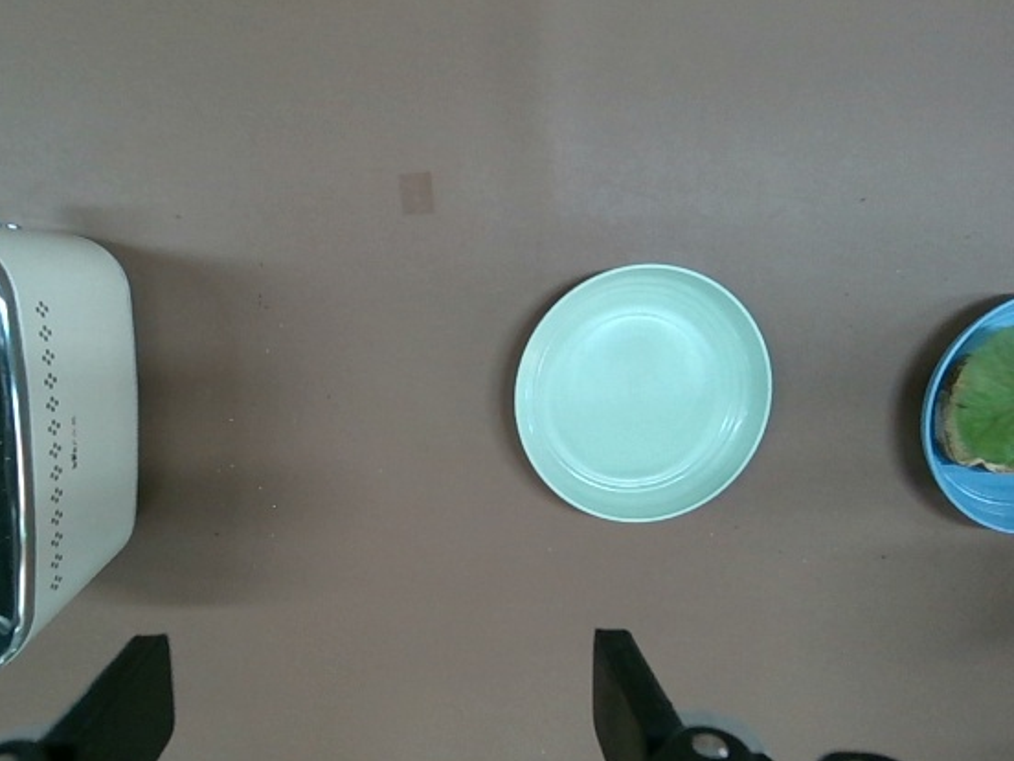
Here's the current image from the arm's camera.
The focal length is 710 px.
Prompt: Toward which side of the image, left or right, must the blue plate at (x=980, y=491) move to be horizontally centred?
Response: Left

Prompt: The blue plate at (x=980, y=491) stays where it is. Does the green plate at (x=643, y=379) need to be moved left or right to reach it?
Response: Right

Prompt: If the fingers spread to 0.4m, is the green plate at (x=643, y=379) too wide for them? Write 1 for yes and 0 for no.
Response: 0

